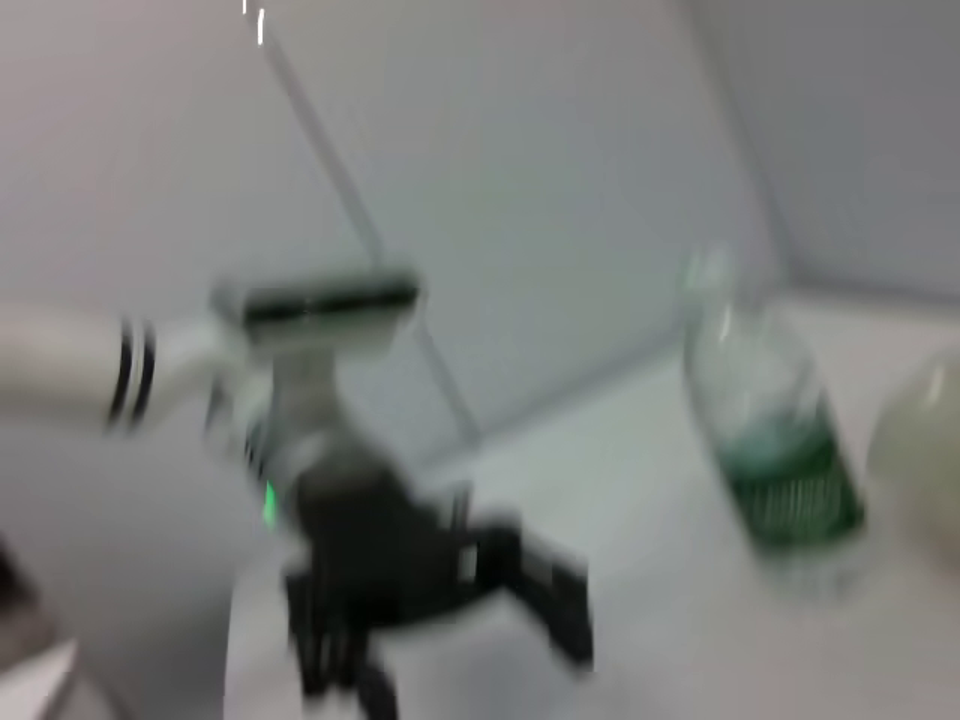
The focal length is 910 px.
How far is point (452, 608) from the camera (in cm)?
38.0
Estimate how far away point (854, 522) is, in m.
0.422
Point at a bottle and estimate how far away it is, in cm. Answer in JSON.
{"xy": [758, 398], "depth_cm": 40.7}
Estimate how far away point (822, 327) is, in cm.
76.5
